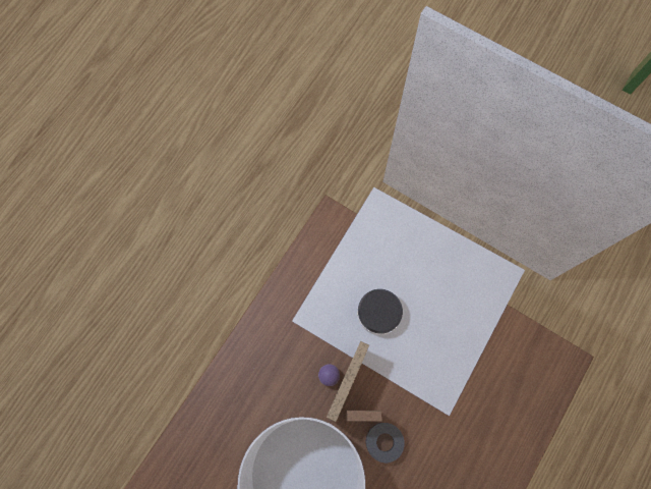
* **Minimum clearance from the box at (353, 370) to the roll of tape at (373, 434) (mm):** 63
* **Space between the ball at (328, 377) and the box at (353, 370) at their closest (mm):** 7
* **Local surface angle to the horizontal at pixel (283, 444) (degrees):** 0
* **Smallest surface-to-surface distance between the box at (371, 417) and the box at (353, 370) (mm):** 10
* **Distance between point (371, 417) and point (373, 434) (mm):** 85
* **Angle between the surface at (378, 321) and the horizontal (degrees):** 0
